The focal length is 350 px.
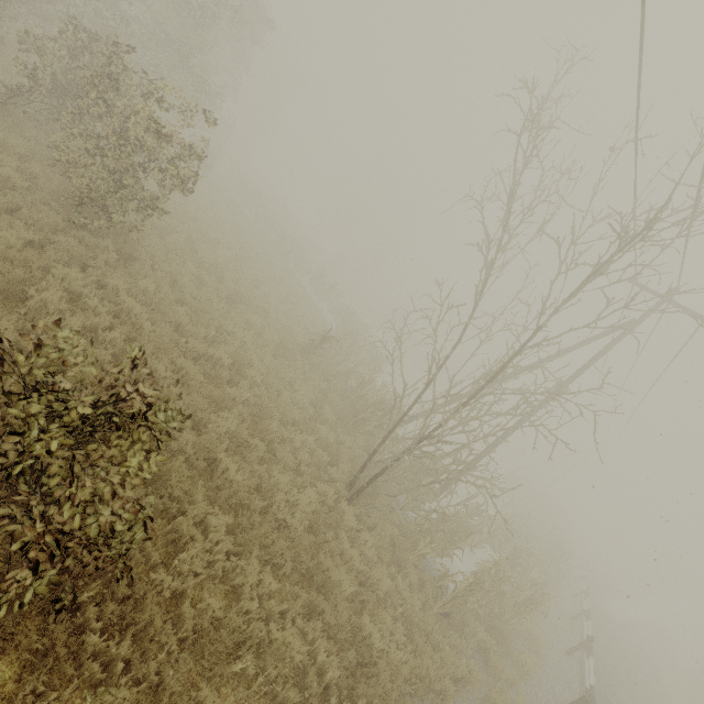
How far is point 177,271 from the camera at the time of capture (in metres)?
10.5

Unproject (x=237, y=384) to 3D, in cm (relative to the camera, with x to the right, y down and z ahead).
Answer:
(-315, 89, 963)

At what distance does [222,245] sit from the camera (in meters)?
17.1

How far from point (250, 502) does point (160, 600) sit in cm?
228

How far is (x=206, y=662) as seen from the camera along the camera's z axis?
165 inches

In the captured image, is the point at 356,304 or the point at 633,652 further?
the point at 356,304

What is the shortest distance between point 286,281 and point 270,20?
51.7 ft

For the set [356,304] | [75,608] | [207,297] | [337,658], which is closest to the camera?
[75,608]

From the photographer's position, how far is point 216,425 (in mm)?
7070

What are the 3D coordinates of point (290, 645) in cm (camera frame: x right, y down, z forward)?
(-85, 407, 488)

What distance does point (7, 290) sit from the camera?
5988mm

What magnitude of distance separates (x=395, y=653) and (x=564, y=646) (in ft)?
44.3

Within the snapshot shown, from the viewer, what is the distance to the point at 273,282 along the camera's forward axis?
61.3 ft

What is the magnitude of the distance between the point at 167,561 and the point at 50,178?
10271mm

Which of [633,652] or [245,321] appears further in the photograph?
[633,652]

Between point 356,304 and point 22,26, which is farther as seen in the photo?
point 356,304

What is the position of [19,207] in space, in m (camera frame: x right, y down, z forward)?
(-7.19, -3.13, 7.61)

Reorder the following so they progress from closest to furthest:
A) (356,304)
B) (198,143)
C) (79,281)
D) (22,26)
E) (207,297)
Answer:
(79,281) < (207,297) < (22,26) < (198,143) < (356,304)

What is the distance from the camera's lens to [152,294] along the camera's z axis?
8.84 m

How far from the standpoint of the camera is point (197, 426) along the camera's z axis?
717cm
